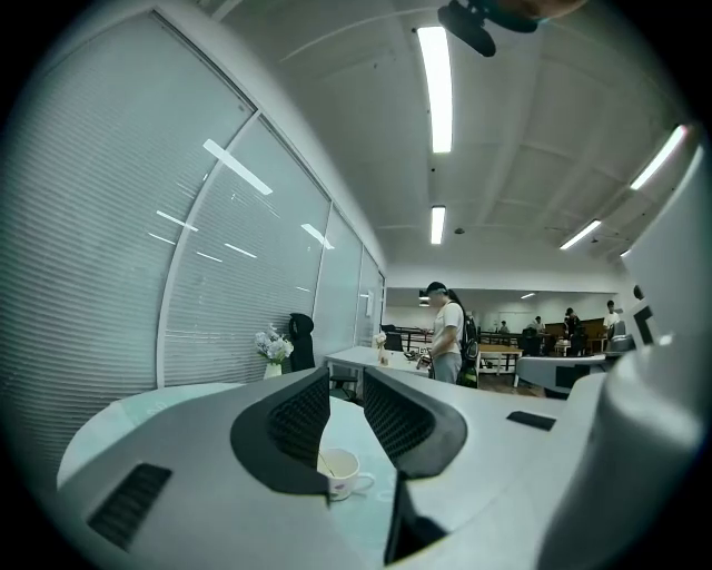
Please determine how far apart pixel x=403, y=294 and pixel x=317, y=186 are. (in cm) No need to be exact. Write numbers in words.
Four hundred five centimetres
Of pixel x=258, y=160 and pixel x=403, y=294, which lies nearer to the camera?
Pixel x=258, y=160
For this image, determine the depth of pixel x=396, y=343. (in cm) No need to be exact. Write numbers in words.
Two hundred ninety centimetres
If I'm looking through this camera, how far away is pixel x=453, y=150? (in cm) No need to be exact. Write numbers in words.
Two hundred one centimetres
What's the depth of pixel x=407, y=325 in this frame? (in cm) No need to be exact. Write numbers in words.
Four hundred eighty-one centimetres
